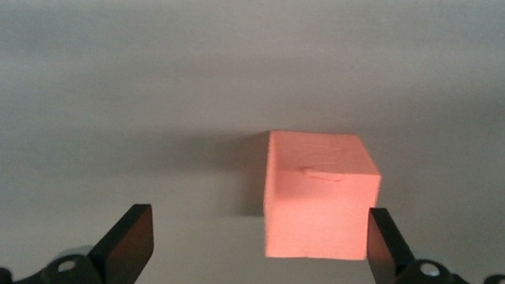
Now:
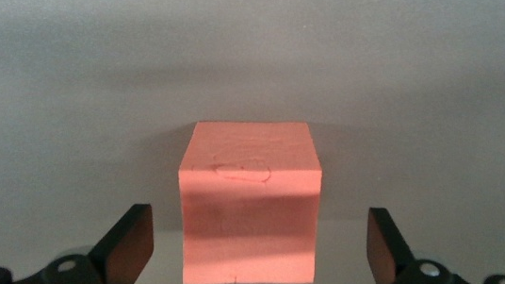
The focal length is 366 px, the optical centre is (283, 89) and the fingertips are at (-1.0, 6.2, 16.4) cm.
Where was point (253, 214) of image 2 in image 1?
[326, 206]
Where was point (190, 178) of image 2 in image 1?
[283, 176]
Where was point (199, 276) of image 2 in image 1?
[279, 251]
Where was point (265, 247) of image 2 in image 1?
[331, 231]
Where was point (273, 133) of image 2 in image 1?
[334, 143]
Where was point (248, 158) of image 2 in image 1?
[322, 162]
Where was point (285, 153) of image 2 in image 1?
[348, 160]
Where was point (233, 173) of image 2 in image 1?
[315, 173]
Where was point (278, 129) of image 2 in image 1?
[337, 140]
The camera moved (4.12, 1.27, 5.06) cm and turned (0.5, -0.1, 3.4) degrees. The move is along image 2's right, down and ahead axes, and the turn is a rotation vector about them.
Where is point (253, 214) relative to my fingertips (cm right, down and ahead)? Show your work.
Same point in image 1: (326, 206)
Lens distortion: small
With the camera's turn undone = (326, 206) rotated by (-0.5, 0.1, -3.4) degrees = (334, 207)
Disparity in x = 334 - 253 = 81 px
Pixels from centre = 334 - 283 = 51 px
Depth = (focal length · move right - pixels from centre · move ahead) / disparity = (366 · 4.12 - 51 · 5.06) / 81 = (1507.92 - 258.06) / 81 = 1249.86 / 81 = 15.4 cm
Right of the camera = (x - centre x) · depth / focal length = (253 - 283) · 15.4 / 366 = -1.3 cm
Down from the camera = (y - centre y) · depth / focal length = (214 - 89) · 15.4 / 366 = 5.3 cm
From the fingertips = (right, down, depth) - fingertips = (-1.3, 5.3, 15.4) - (-1.0, 6.2, 16.4) = (-0.3, -0.9, -1.0) cm
Between the fingers? maybe
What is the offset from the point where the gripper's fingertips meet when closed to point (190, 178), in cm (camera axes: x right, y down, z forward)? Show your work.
Same point in image 1: (283, 176)
Lens distortion: small
With the camera's turn undone = (283, 176) rotated by (-0.5, 0.1, -3.4) degrees = (289, 179)
Disparity in x = 289 - 190 = 99 px
Pixels from centre = 289 - 283 = 6 px
Depth = (focal length · move right - pixels from centre · move ahead) / disparity = (366 · 4.12 - 6 · 5.06) / 99 = (1507.92 - 30.36) / 99 = 1477.56 / 99 = 14.9 cm
Right of the camera = (x - centre x) · depth / focal length = (190 - 283) · 14.9 / 366 = -3.8 cm
Down from the camera = (y - centre y) · depth / focal length = (178 - 89) · 14.9 / 366 = 3.6 cm
From the fingertips = (right, down, depth) - fingertips = (-3.8, 3.6, 14.9) - (-1.0, 6.2, 16.4) = (-2.8, -2.6, -1.5) cm
Between the fingers? no
